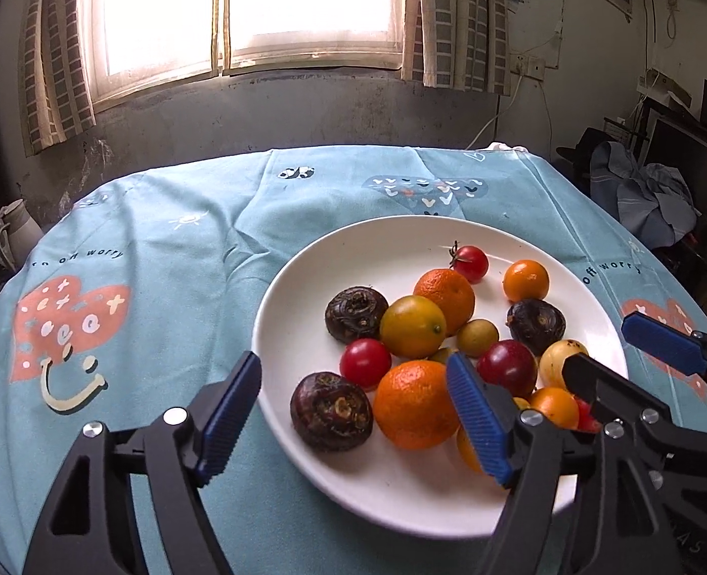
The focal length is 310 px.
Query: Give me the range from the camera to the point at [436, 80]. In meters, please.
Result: 0.639 m.
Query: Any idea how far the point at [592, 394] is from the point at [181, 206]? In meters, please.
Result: 0.427 m.
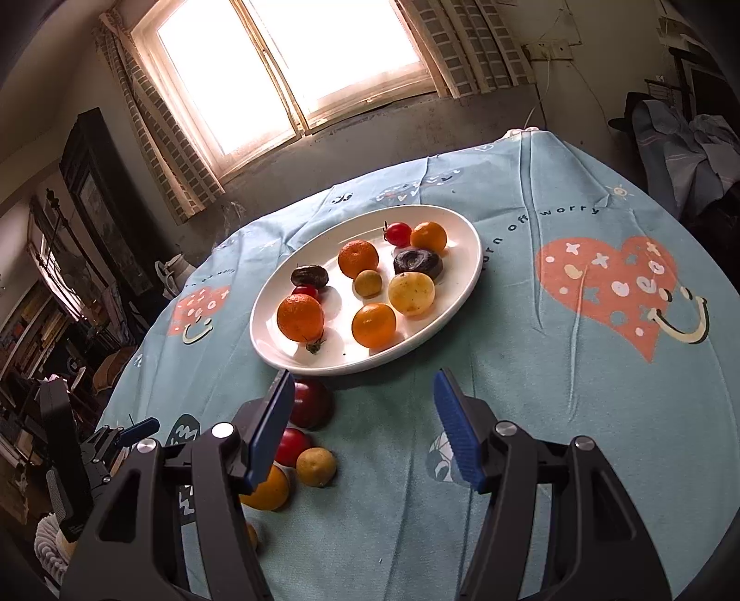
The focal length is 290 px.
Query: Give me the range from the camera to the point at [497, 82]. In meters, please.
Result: 0.613 m.
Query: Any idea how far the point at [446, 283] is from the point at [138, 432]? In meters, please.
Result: 0.360 m.
